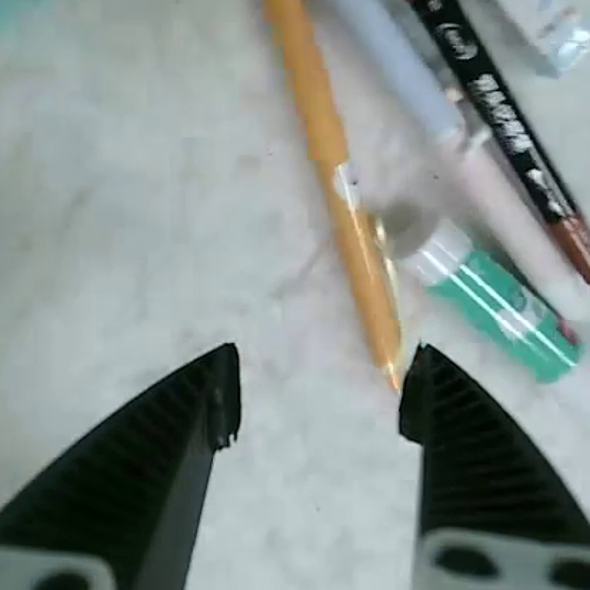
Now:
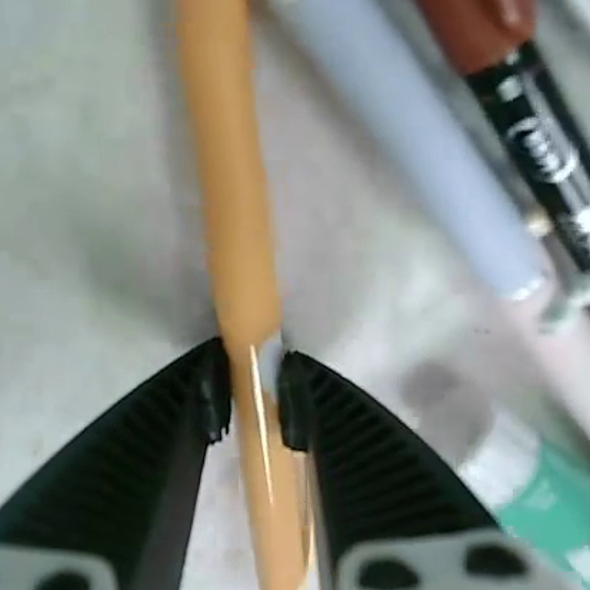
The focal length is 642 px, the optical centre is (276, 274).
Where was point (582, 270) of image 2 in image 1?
[480, 117]
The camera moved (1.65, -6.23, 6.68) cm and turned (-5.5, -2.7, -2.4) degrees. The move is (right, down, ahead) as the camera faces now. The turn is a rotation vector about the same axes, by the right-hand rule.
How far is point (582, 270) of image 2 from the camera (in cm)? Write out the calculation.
In image 1: (480, 117)
Lens distortion: small
With the camera's turn undone = (480, 117) rotated by (5.5, 2.7, 2.4) degrees = (528, 56)
Parallax in y = 56 − 270 = -214 px
Pixels from centre = 56 − 274 = -218 px
Depth = (focal length × move down − pixels from centre × move ahead) ÷ parallax = (642 × (-6.23) − (-218) × 6.68) ÷ (-214) = (-3999.66 − (-1456.24)) ÷ (-214) = -2543.42 ÷ (-214) = 11.9 cm
